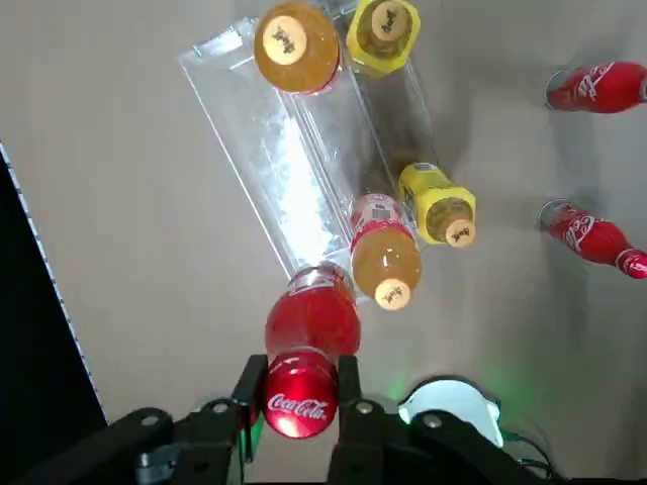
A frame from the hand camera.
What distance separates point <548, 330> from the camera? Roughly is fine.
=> 65 cm
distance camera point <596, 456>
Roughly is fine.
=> 74 cm
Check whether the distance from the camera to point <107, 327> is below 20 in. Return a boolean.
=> False
